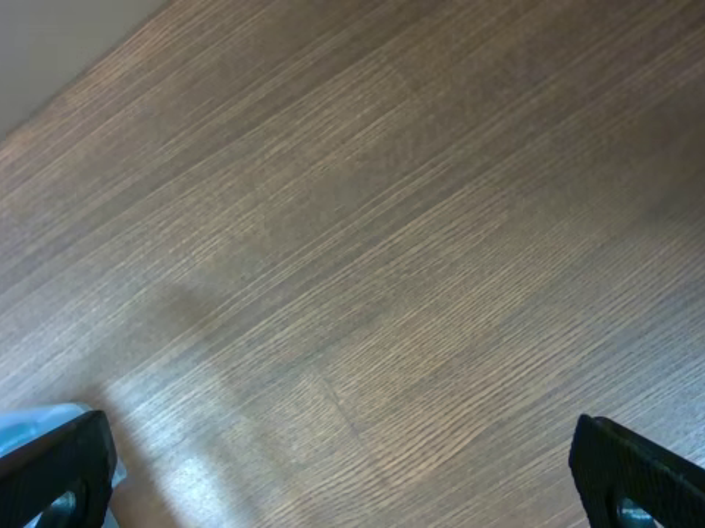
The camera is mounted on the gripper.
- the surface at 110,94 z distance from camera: 36.5 centimetres
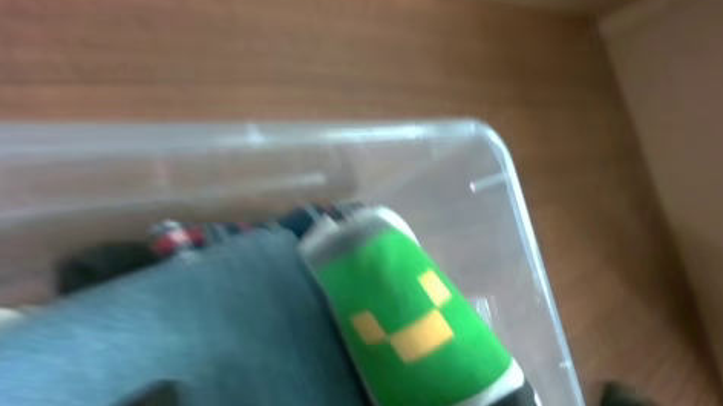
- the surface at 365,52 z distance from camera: 42.3 centimetres
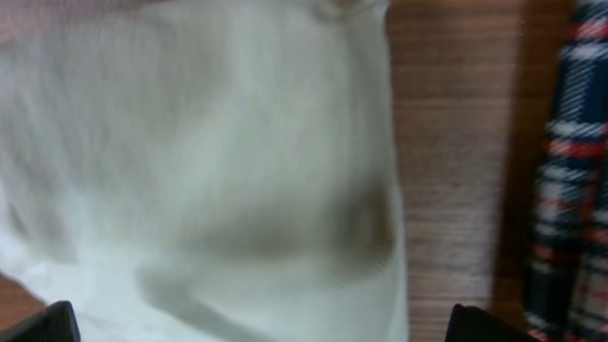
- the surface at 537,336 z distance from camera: 15.0 centimetres
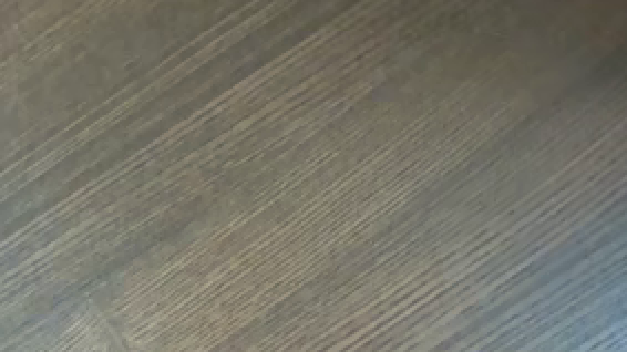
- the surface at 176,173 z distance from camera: 32.3 centimetres
